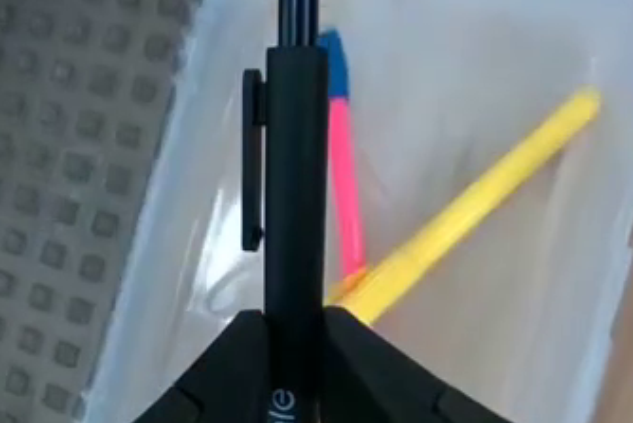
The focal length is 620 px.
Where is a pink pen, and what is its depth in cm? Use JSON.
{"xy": [345, 171], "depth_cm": 20.1}
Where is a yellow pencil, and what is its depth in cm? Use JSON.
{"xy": [486, 198], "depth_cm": 18.8}
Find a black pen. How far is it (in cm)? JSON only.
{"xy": [290, 171], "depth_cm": 9.6}
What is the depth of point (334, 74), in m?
0.202
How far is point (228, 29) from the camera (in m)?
0.202
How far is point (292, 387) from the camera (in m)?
0.098
